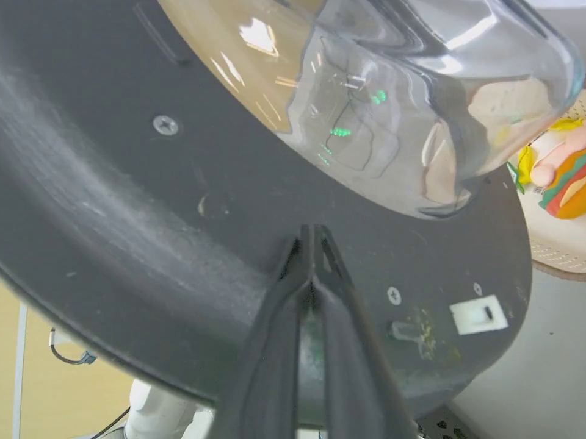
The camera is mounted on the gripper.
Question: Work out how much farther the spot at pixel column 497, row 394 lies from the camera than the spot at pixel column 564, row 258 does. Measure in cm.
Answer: 13.8

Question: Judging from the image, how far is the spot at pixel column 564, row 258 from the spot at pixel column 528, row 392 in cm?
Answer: 26.2

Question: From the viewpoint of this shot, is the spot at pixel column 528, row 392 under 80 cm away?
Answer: Yes

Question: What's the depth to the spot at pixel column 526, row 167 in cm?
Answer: 44.6

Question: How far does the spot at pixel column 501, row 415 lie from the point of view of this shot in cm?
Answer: 49.8

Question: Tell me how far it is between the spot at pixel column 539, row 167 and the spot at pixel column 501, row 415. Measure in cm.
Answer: 42.8

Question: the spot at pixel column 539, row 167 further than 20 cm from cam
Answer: Yes

